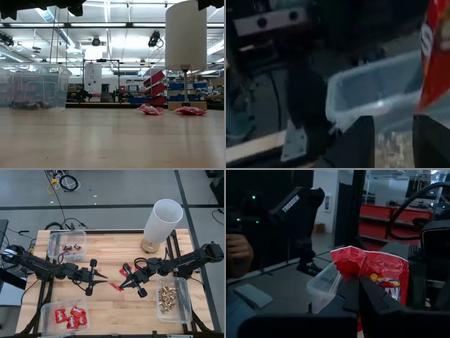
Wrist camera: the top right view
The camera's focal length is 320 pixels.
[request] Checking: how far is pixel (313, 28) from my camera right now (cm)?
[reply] 20 cm
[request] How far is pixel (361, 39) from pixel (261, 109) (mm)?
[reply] 3215 mm
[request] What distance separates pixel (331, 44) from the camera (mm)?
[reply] 198 mm
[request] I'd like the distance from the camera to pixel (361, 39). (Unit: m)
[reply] 0.19 m
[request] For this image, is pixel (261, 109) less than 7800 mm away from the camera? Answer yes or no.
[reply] yes
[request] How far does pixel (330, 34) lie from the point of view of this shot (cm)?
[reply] 20 cm
